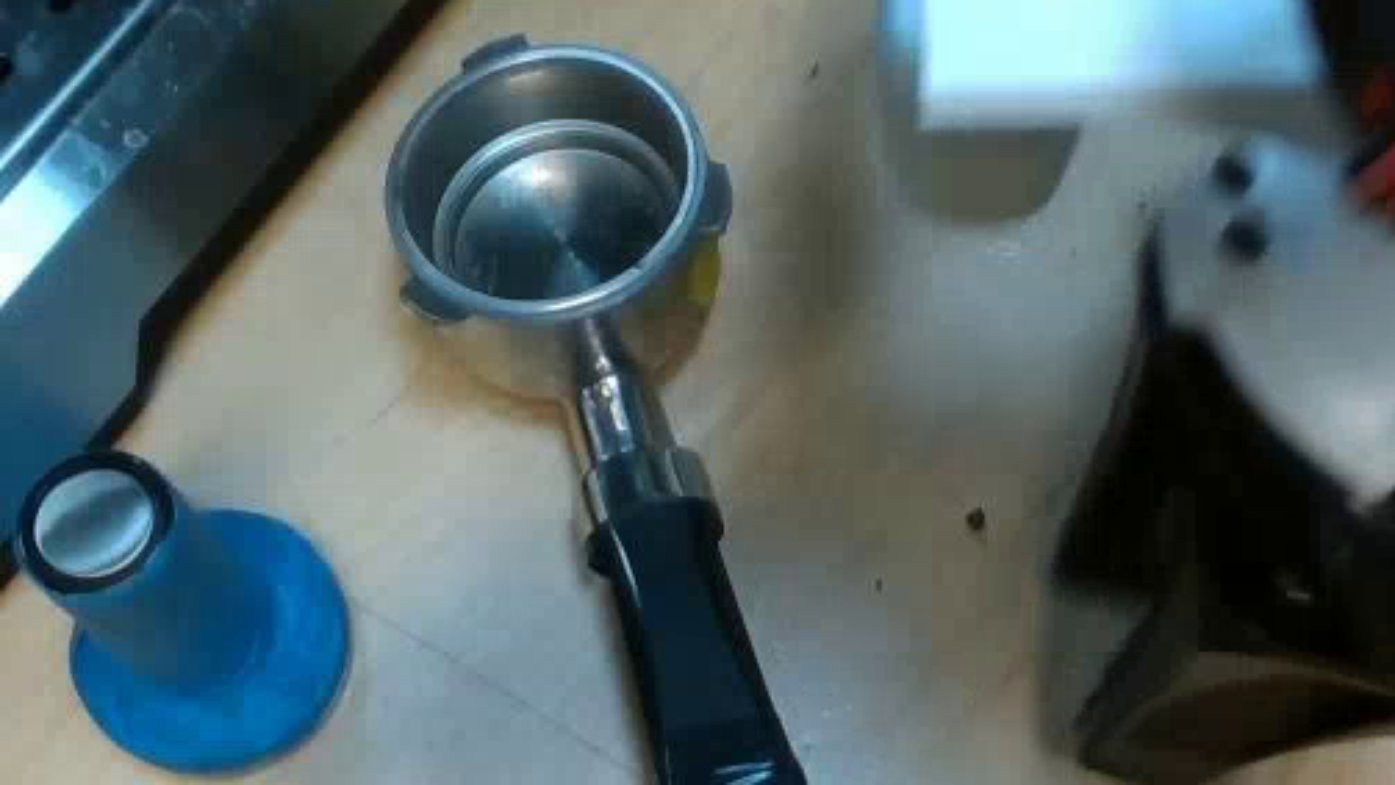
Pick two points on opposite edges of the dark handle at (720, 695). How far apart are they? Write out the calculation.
Physical size ~ 2.1 cm
Edge pixels: (647, 719), (763, 681)
Size in the image = sqrt((763 - 647)**2 + (719 - 681)**2) = 122 px
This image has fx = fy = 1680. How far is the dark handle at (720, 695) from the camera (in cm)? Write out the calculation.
Depth = focal length * physical size / size in the image = 1680 * 2.1 / 122 = 28.9 cm
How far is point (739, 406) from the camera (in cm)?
33.3
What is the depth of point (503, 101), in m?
0.317
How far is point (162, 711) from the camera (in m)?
0.304
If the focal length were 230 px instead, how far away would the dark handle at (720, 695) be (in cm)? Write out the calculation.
Depth = focal length * physical size / size in the image = 230 * 2.1 / 122 = 4.0 cm
